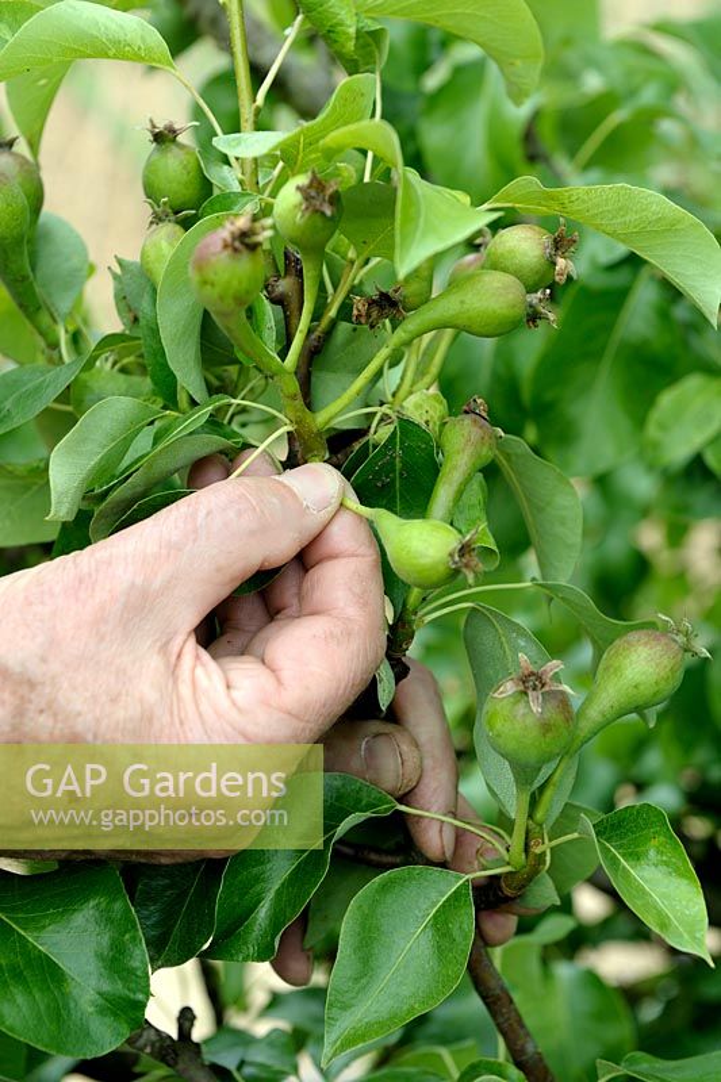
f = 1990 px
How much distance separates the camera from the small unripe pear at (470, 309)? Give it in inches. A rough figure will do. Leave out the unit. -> 21
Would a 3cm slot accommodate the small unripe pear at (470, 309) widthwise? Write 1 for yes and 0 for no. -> 1
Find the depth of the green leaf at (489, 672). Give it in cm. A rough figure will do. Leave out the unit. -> 58
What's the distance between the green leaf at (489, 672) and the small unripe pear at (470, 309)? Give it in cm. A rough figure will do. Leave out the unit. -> 11
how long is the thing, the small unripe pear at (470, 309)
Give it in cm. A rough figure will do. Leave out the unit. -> 4
